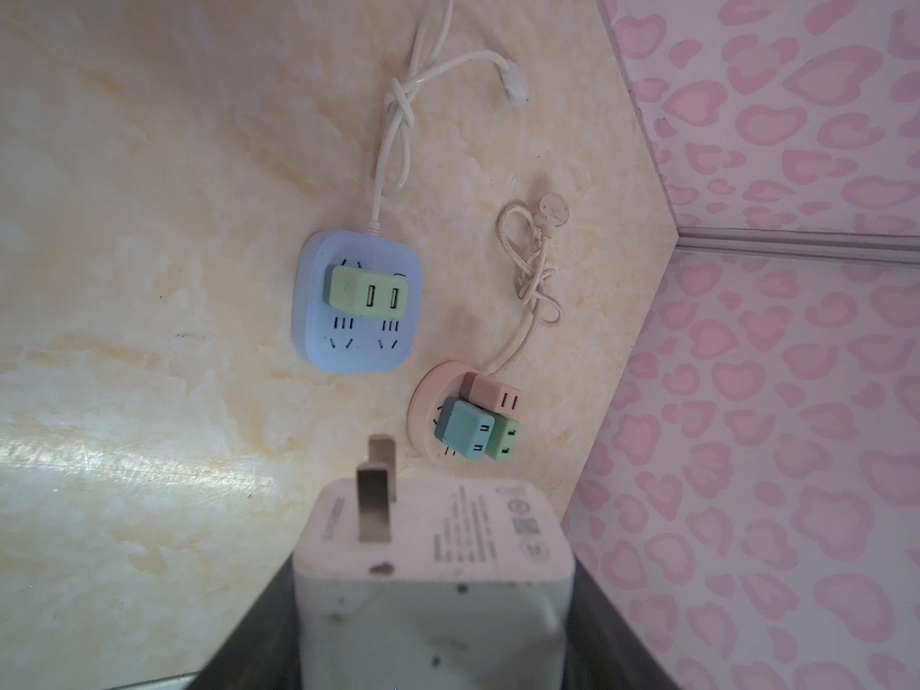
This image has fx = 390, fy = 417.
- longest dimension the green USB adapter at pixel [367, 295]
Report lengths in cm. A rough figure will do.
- 5 cm
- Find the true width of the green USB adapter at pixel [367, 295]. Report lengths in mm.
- 27 mm
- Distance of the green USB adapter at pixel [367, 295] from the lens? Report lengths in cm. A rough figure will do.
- 24 cm
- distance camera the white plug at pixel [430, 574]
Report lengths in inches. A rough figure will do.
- 3 in
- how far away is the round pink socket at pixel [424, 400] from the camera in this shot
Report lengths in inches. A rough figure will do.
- 15 in
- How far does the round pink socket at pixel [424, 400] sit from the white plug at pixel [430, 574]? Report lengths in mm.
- 303 mm
